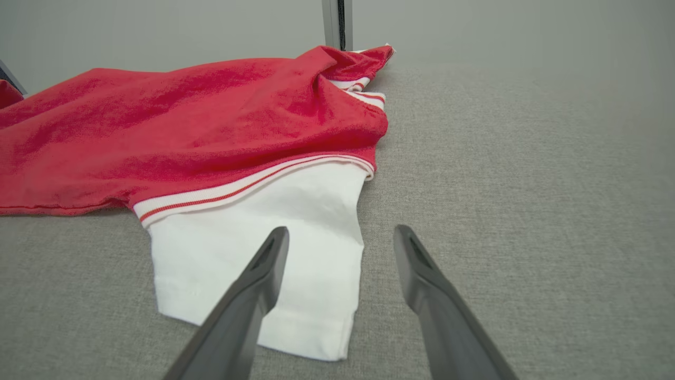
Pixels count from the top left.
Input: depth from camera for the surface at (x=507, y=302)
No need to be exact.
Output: That's 5 inches.
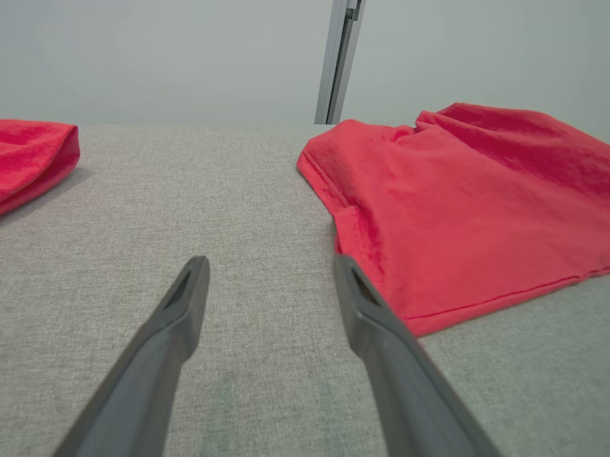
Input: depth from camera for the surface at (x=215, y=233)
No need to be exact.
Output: That's 8 inches.
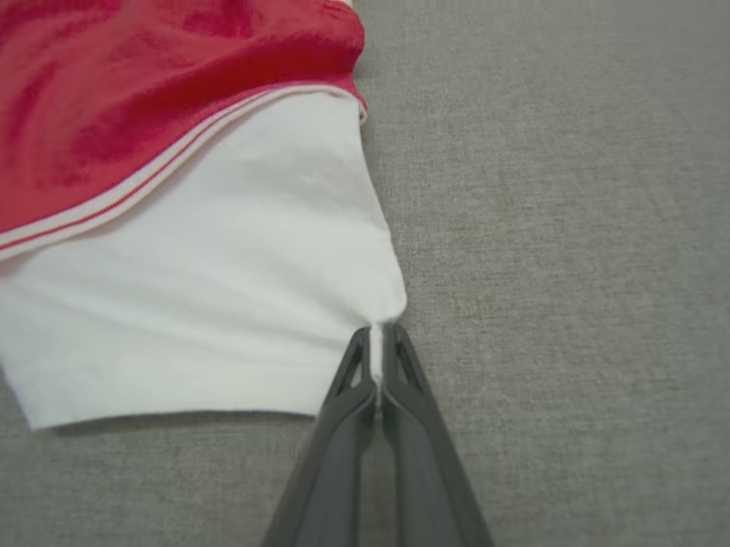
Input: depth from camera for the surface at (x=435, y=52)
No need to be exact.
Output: That's 8 inches.
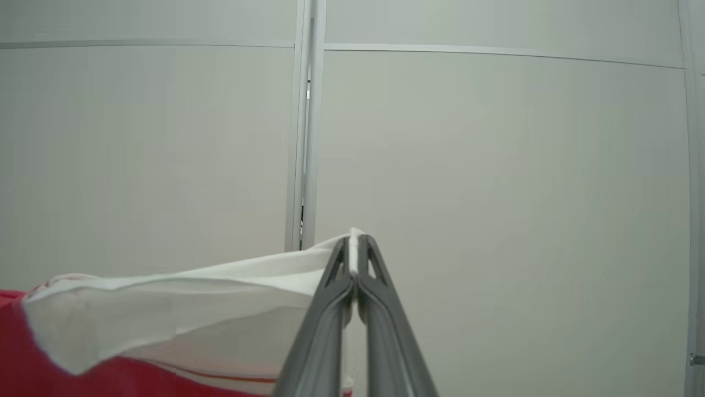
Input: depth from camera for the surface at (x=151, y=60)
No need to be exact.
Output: That's 27 inches.
